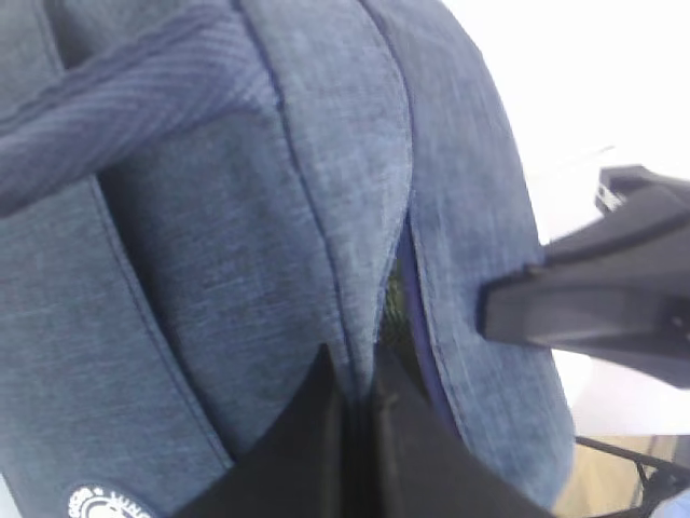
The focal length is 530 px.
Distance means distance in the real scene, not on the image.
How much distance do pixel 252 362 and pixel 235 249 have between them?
24 millimetres

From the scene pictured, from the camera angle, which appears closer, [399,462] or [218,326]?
[399,462]

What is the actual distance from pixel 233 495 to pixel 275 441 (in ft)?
0.046

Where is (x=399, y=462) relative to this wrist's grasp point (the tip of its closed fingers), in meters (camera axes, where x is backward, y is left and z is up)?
(0.047, -0.005, 0.005)

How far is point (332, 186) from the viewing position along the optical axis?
100 mm

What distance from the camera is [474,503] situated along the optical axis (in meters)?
0.063

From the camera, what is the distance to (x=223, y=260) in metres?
0.108

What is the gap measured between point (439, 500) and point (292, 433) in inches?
1.01

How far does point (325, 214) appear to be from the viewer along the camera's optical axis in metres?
0.099

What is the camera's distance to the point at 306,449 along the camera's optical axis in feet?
0.251

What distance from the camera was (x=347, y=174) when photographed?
0.101 metres

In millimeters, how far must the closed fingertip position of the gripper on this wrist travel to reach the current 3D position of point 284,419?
38

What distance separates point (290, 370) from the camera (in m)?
0.110

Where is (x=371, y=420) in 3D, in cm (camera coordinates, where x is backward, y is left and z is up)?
(-9.0, -0.4, -3.0)

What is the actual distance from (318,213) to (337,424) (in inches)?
1.48

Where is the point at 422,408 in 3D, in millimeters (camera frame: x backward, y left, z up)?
(-88, -13, -28)

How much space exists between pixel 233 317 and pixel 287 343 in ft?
0.041

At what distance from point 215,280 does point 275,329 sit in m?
0.016

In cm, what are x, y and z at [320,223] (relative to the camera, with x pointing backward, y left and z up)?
(-9.9, 0.5, 0.3)

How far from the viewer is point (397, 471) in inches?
2.79

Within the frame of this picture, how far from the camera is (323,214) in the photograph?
99 mm
